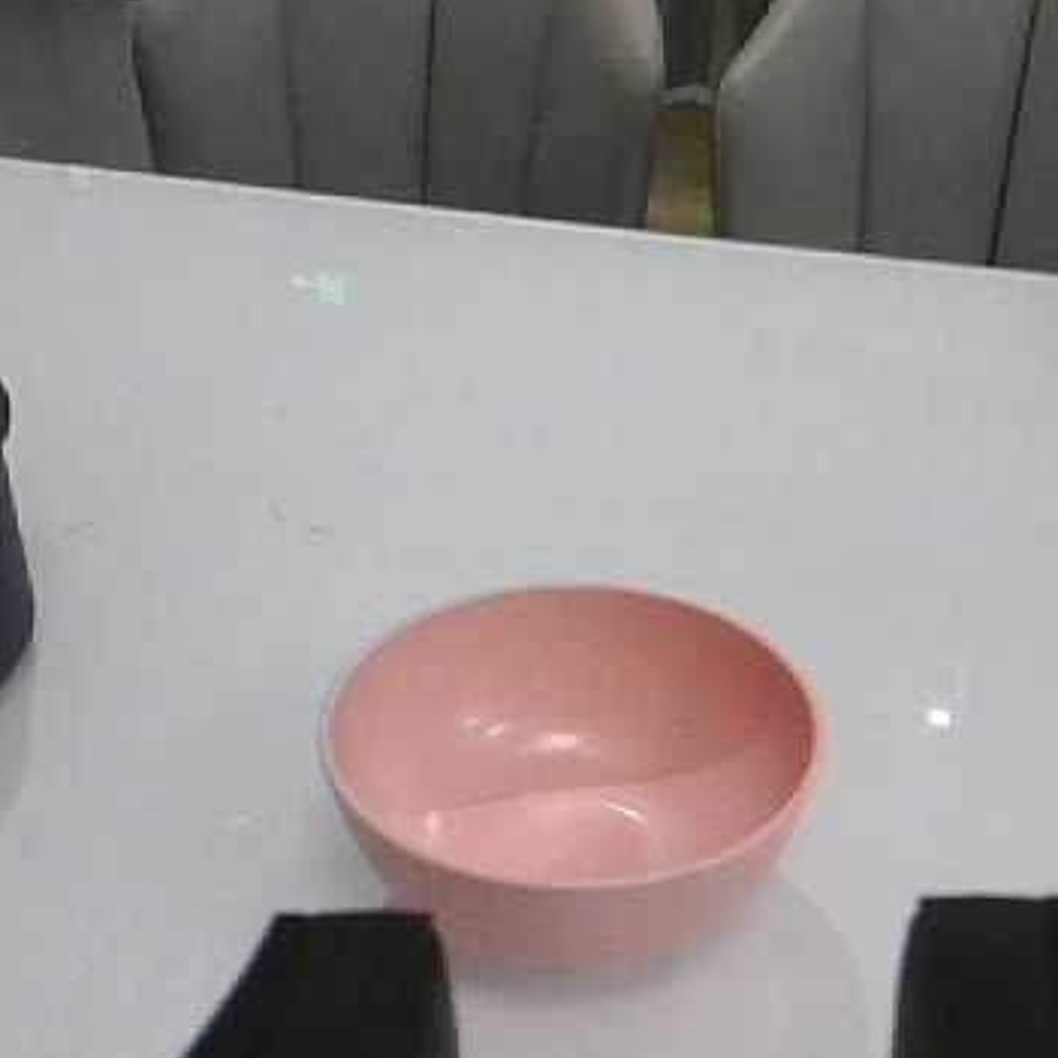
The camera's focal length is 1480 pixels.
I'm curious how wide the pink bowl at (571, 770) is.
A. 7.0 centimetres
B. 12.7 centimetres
B.
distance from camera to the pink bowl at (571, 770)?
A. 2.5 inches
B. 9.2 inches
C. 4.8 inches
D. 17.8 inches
D.
